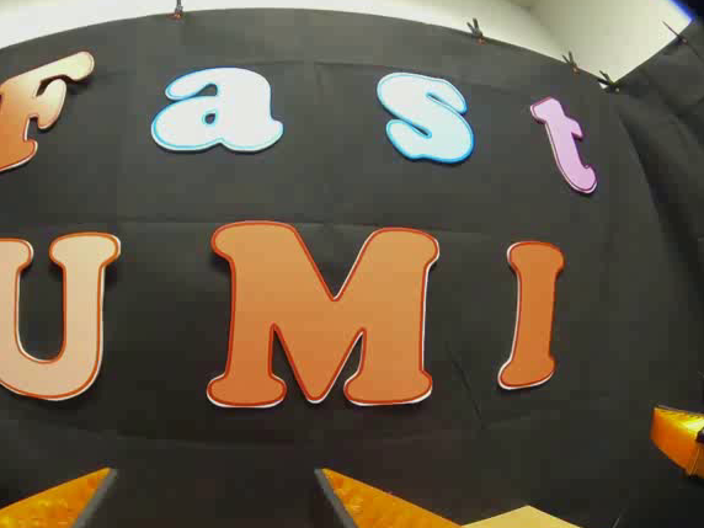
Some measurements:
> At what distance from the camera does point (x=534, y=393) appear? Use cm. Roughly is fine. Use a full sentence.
Point (x=534, y=393) sits 72 cm from the camera.
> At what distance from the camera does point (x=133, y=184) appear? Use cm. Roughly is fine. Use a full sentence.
Point (x=133, y=184) sits 60 cm from the camera.
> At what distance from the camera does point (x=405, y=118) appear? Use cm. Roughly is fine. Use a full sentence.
Point (x=405, y=118) sits 77 cm from the camera.
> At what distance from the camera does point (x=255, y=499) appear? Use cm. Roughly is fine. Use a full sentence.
Point (x=255, y=499) sits 57 cm from the camera.
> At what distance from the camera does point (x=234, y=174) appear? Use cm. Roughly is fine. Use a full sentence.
Point (x=234, y=174) sits 65 cm from the camera.
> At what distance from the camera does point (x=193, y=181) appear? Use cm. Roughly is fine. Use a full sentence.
Point (x=193, y=181) sits 62 cm from the camera.
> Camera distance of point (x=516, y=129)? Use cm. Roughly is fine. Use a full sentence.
The distance from the camera to point (x=516, y=129) is 86 cm.
